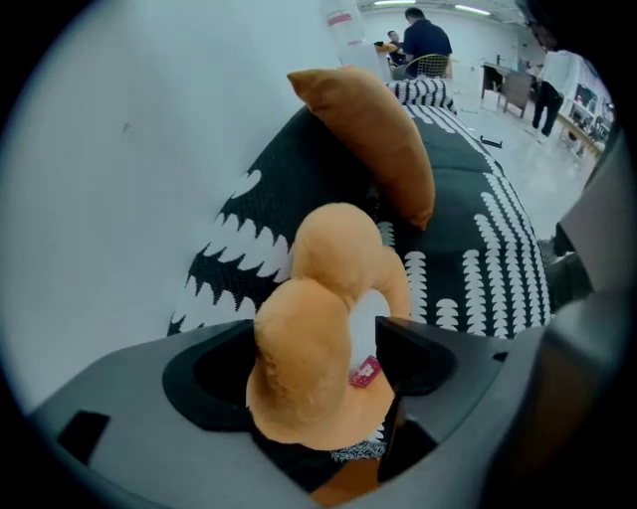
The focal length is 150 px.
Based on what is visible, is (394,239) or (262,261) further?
(394,239)

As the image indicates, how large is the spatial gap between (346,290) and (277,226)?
9.5 cm

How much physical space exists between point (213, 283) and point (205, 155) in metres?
0.14

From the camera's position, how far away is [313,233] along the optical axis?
121 mm

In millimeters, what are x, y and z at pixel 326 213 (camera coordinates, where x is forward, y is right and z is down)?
(131, 9, -32)

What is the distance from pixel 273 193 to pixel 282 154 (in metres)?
0.07

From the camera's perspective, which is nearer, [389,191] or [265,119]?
[265,119]

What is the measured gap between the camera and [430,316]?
0.24 metres

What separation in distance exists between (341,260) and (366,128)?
0.670 ft

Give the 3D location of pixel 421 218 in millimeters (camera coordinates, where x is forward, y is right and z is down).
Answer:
(293, 233, -68)

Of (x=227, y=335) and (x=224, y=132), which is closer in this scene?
(x=227, y=335)

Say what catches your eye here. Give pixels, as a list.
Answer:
- small orange plush pillow (318, 329)

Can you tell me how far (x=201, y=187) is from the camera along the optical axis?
13.0 cm

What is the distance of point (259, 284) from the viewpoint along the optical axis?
0.427 feet

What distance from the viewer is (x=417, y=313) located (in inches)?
9.89

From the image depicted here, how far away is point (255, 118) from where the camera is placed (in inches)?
7.02

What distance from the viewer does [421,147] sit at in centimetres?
20.5

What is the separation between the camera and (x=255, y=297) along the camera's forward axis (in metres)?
0.13
